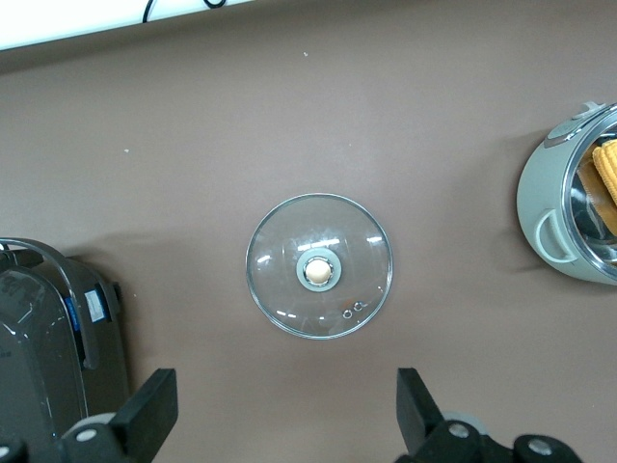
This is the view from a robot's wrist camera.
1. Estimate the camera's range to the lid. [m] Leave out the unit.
0.555
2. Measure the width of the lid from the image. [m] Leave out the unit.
0.239
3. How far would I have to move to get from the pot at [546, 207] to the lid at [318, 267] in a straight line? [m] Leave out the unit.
0.322
